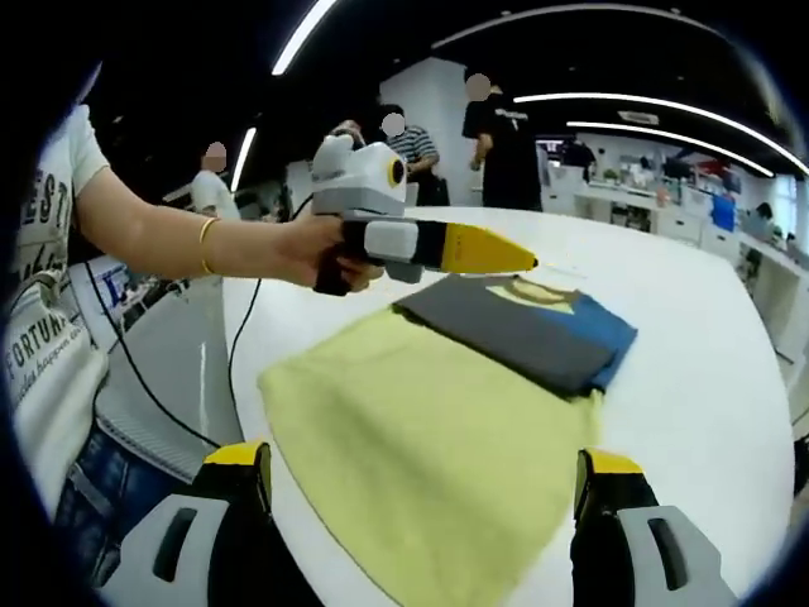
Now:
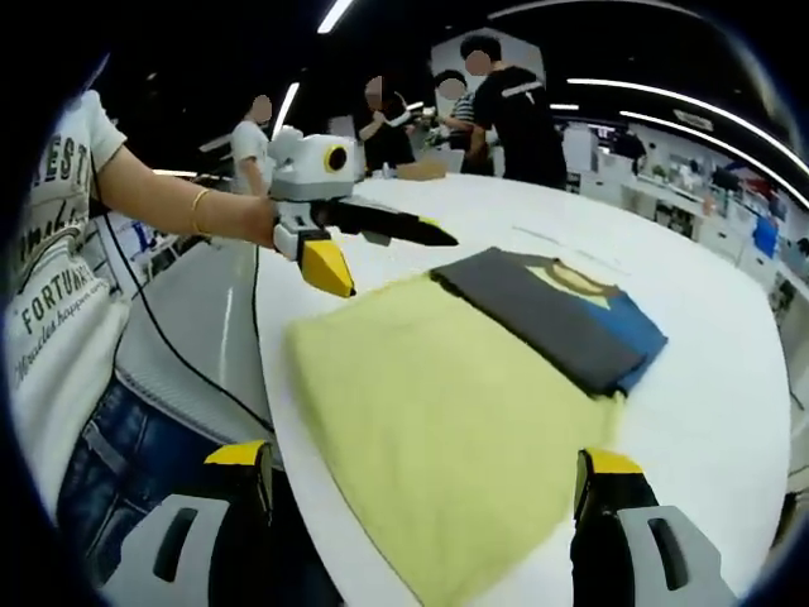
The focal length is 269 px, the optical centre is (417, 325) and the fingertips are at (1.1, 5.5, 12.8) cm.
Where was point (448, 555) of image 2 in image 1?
[449, 573]
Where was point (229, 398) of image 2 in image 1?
[209, 445]
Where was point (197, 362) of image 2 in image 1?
[176, 410]
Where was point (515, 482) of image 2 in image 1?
[504, 493]
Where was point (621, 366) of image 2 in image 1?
[592, 365]
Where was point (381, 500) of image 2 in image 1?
[371, 530]
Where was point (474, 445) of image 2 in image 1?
[456, 464]
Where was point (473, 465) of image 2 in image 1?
[459, 483]
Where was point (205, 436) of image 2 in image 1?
[188, 483]
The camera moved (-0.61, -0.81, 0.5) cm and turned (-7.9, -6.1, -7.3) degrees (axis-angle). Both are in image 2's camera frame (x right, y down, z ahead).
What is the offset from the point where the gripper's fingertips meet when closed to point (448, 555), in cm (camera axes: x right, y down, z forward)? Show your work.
Same point in image 1: (449, 573)
Lens distortion: too large to triangulate
Depth ≈ 12.8 cm
Right of the camera ≈ 2.0 cm
Down from the camera ≈ 15.1 cm
Offset = (right, down, depth) - fingertips = (2.0, 15.1, 12.8) - (1.1, 5.5, 12.8) = (0.9, 9.6, 0.0) cm
Between the fingers? no
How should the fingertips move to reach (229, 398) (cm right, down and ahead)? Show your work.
Same point in image 1: (209, 445)
Lens distortion: too large to triangulate
Depth ≈ 21.2 cm
Right of the camera ≈ -18.6 cm
Down from the camera ≈ 7.3 cm
Offset = (right, down, depth) - fingertips = (-18.6, 7.3, 21.2) - (1.1, 5.5, 12.8) = (-19.7, 1.8, 8.4) cm
Between the fingers? no
